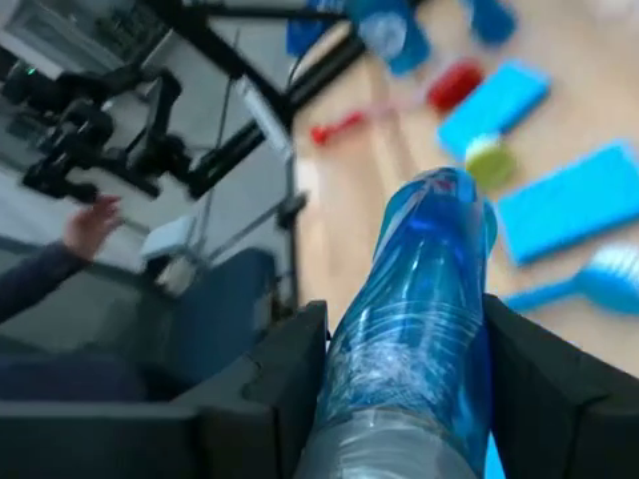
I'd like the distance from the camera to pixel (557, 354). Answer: I'd estimate 2.8 inches.
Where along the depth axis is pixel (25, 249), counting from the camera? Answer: Close to 47.5 inches.
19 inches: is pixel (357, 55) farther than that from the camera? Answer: Yes.
